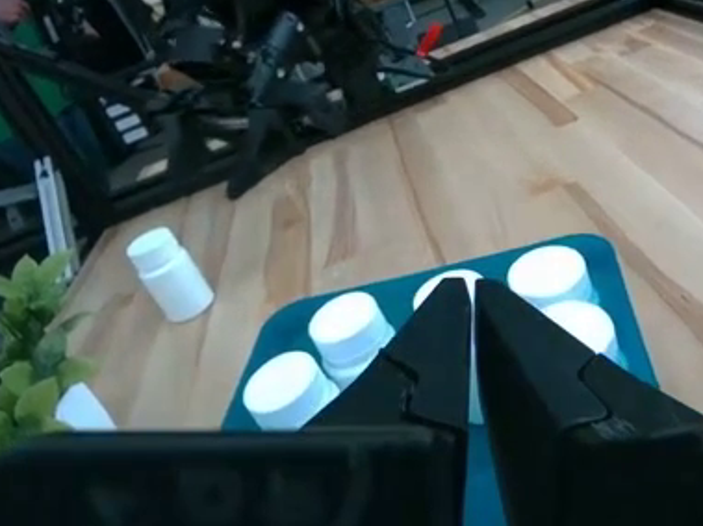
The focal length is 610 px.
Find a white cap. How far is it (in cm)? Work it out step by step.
Location: (290, 389)
Edges: (254, 417), (317, 368)
Span in pixels = √((317 - 254)² + (417 - 368)²) = 80 px
Real span ≈ 3.3 cm
Depth = focal length × real span / span in pixels = 610 × 3.3 / 80 = 25.2 cm
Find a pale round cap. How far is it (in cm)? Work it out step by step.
Location: (347, 325)
Edges: (316, 344), (380, 312)
Span in pixels = √((380 - 316)² + (344 - 312)²) = 72 px
Real span ≈ 3.4 cm
Depth = focal length × real span / span in pixels = 610 × 3.4 / 72 = 28.8 cm
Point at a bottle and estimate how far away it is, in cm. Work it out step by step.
Location: (166, 269)
Edges: (143, 235), (196, 314)
Span in pixels = √((196 - 143)² + (314 - 235)²) = 95 px
Real span ≈ 7.5 cm
Depth = focal length × real span / span in pixels = 610 × 7.5 / 95 = 48.2 cm
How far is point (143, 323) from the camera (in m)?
0.51
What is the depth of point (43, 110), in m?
0.66
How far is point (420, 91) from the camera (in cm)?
72.3
